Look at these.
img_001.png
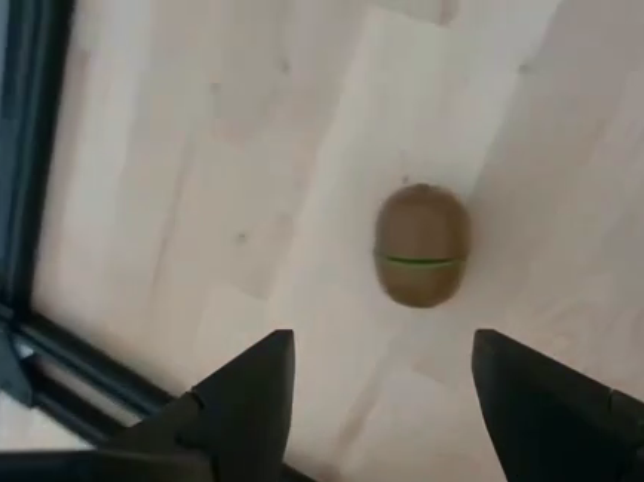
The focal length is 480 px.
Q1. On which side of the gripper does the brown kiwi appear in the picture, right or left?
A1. right

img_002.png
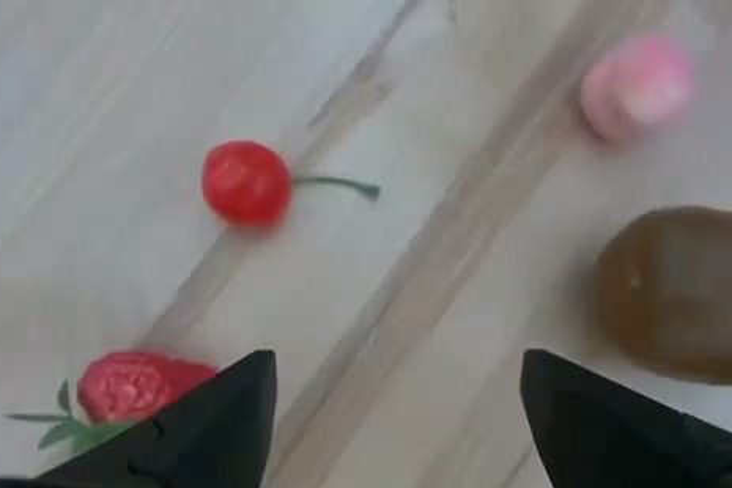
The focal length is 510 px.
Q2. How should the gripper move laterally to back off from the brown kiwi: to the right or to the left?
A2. left

